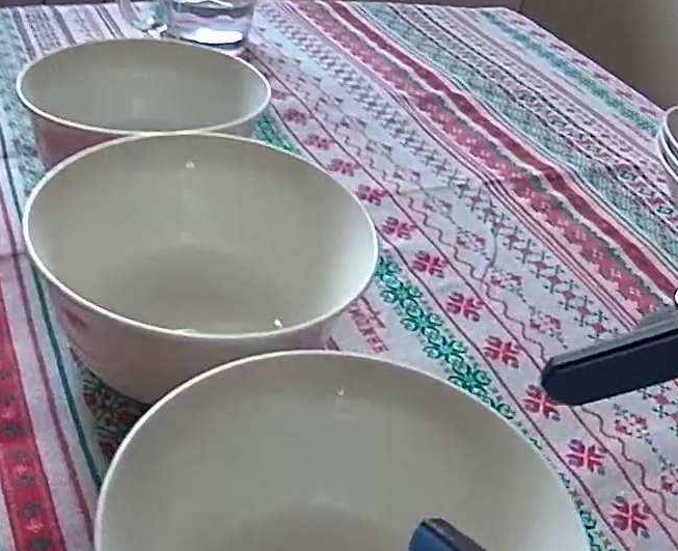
**distance camera the spot at pixel <107, 231>
(in inches) Number only.**
10.2

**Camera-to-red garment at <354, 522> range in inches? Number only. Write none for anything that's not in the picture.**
none

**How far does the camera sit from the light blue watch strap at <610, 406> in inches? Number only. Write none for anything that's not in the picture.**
none

**For this image, is the table at <469, 147> less than 8 inches away from the camera? Reply YES or NO. Write none for anything that's not in the picture.**
NO

